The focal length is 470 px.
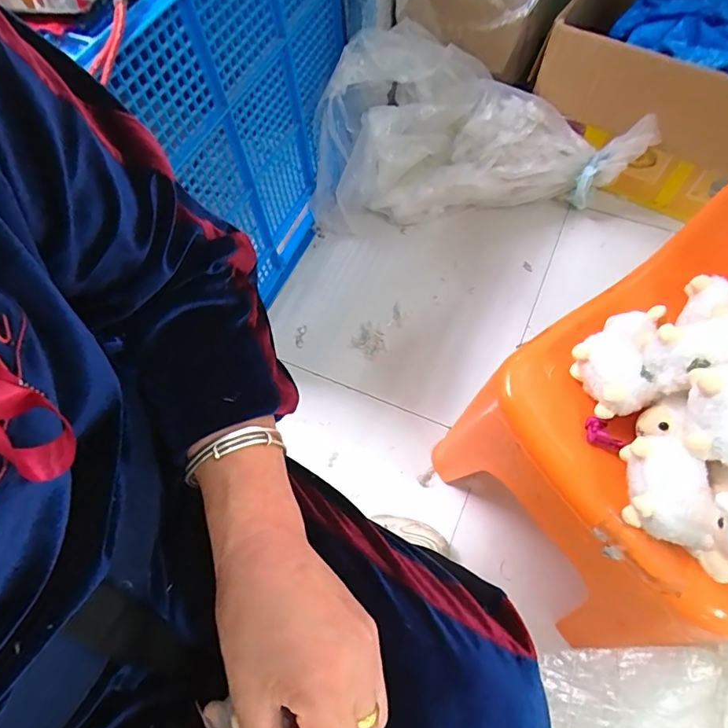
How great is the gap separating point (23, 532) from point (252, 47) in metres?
0.684

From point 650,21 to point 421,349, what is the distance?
2.560 feet

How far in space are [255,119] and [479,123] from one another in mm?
434

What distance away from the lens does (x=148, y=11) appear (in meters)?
0.504

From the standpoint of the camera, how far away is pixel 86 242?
0.876ft

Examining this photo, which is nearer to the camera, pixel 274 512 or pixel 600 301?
pixel 274 512

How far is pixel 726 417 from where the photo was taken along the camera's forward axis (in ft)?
1.234

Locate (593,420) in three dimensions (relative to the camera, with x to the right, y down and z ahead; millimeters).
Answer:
(233, 58, 472)

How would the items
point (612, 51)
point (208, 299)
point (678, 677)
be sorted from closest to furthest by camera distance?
point (208, 299) < point (678, 677) < point (612, 51)

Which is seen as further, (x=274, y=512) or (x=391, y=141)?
(x=391, y=141)

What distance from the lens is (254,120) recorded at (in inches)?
28.46

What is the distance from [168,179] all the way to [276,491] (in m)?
0.208

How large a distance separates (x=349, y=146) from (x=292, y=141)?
13.2 cm

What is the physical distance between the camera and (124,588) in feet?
0.985

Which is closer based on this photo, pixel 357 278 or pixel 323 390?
pixel 323 390

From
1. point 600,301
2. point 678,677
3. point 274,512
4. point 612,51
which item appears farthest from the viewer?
point 612,51

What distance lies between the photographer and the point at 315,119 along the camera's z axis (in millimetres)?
874

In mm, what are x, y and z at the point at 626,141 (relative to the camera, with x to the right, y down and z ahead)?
(504, -427, 894)

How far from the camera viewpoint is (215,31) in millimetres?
592

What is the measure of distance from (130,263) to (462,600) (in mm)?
306

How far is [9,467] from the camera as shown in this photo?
20.5 centimetres

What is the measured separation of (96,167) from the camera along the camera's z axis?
0.258 meters

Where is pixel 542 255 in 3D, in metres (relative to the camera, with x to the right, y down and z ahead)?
(0.358, -0.218, 0.936)
